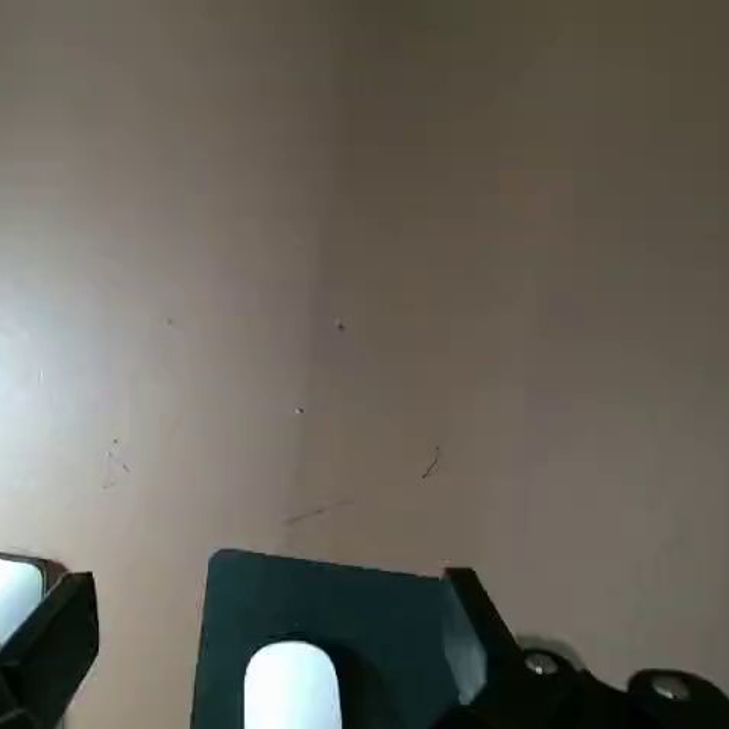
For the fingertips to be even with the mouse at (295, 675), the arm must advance 16.8 cm.
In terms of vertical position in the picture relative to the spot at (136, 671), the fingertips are further up.
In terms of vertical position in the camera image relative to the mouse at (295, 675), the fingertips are further up.
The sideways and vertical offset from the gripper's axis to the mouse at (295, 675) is 0.1 cm to the right and 14.4 cm down.
